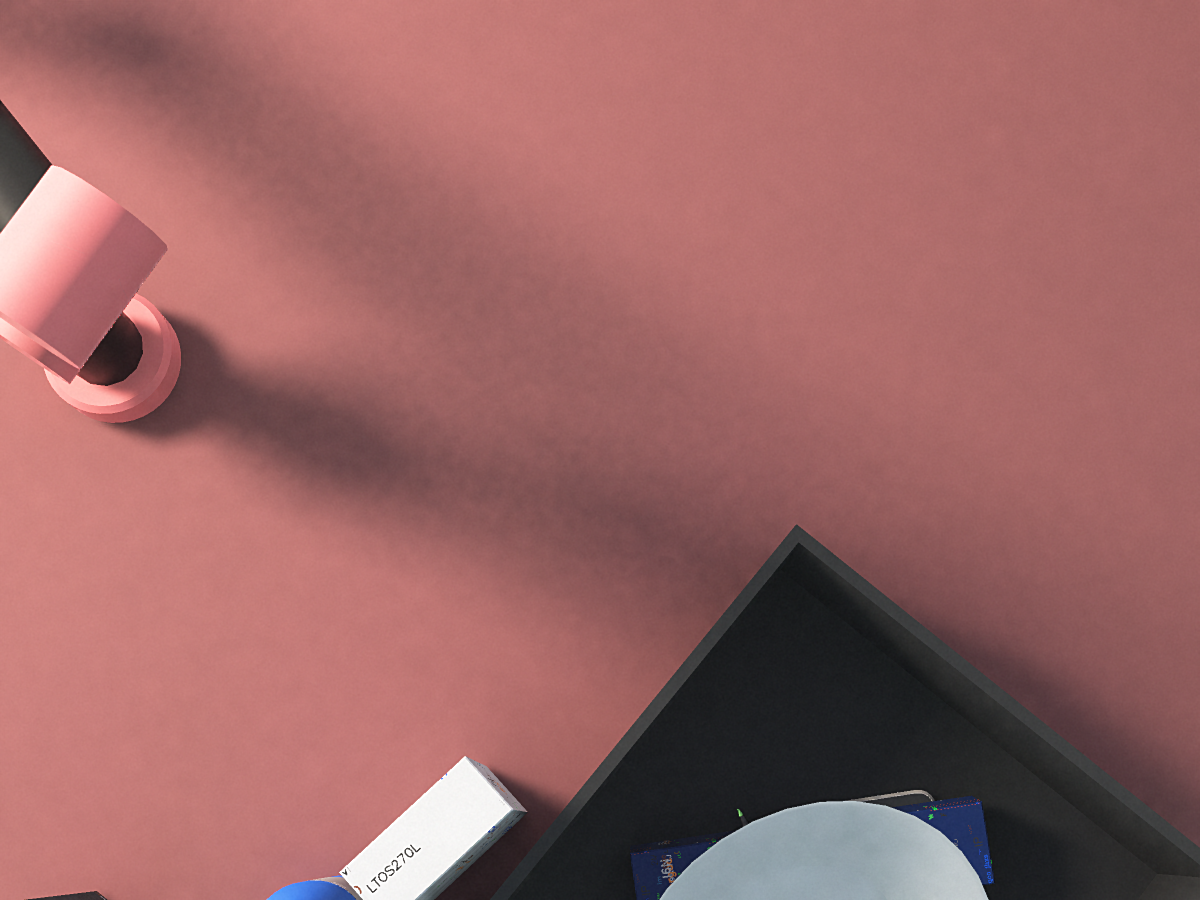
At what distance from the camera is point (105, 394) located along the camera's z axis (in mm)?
1183

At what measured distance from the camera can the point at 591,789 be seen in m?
1.052

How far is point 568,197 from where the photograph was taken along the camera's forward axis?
1.242 meters

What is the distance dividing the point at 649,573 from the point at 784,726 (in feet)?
0.405

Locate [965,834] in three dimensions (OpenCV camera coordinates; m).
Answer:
(0.209, 0.220, 1.115)

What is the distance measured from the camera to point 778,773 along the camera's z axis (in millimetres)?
1169

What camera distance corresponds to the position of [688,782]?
1168mm

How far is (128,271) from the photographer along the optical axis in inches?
32.93

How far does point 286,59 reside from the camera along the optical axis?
126.1cm

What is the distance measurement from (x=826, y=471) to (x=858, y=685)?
133 mm

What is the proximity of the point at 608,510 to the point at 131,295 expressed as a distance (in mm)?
422

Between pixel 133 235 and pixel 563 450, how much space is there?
16.84 inches

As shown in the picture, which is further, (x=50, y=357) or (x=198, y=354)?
(x=198, y=354)

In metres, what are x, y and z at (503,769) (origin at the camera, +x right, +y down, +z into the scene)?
(-0.058, 0.192, 1.173)

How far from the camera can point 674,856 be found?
3.669 ft

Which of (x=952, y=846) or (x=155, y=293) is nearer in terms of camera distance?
(x=952, y=846)

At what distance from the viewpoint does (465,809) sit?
100.0 centimetres

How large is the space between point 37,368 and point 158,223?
0.390 ft

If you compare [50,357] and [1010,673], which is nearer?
[50,357]

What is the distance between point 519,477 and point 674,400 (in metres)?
0.108

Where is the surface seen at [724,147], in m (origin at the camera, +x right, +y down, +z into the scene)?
(0.080, -0.194, 1.247)
